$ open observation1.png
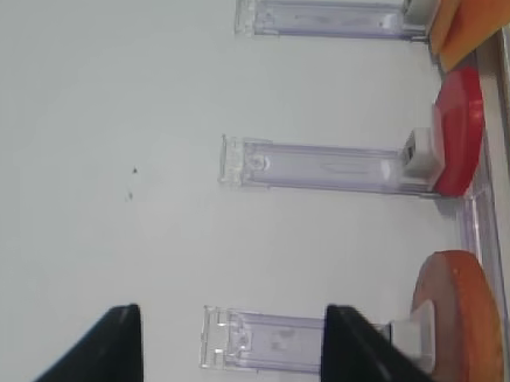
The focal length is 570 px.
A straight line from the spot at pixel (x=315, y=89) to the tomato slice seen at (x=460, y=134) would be 128 millimeters long.
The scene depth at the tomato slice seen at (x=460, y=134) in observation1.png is 349 millimeters.
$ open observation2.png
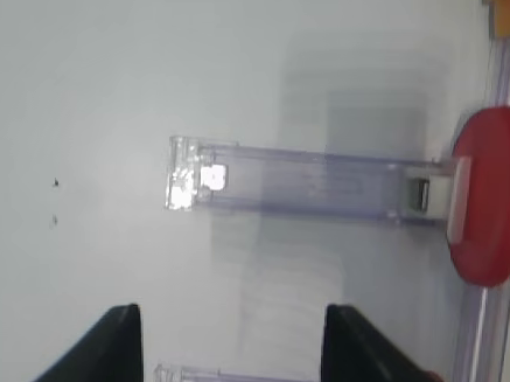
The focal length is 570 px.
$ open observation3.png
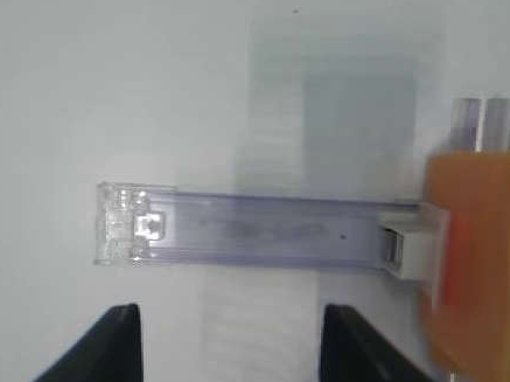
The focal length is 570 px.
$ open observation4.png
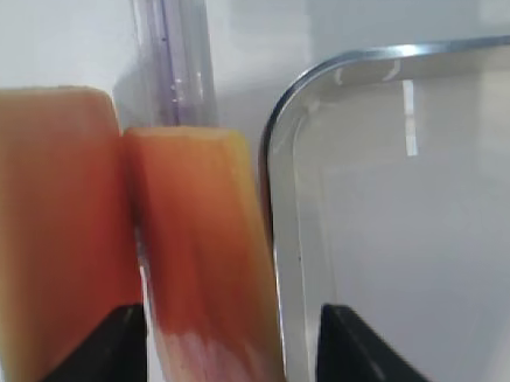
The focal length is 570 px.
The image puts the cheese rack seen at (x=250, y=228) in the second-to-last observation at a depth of 279 millimeters.
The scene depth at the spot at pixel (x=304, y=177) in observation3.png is 277 millimeters.
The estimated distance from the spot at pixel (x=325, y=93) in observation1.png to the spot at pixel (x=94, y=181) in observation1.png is 186 millimeters.
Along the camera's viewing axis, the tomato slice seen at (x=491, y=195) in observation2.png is 254 millimeters out.
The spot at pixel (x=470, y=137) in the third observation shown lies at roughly 275 millimeters from the camera.
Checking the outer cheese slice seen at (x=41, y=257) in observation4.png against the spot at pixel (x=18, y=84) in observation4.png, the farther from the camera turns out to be the spot at pixel (x=18, y=84) in observation4.png.
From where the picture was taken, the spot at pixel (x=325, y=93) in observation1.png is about 442 millimeters away.
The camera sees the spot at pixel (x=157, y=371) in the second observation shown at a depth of 321 millimeters.
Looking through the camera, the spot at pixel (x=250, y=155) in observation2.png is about 312 millimeters away.
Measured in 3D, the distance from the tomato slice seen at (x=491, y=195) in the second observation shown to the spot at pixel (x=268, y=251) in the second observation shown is 118 millimeters.
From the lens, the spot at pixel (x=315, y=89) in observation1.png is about 443 millimeters away.
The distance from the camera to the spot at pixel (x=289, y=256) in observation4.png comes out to 193 millimeters.
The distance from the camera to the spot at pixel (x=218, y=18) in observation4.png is 178 millimeters.
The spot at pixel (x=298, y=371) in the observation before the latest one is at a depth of 288 millimeters.
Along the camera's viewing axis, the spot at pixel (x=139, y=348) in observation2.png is 115 millimeters out.
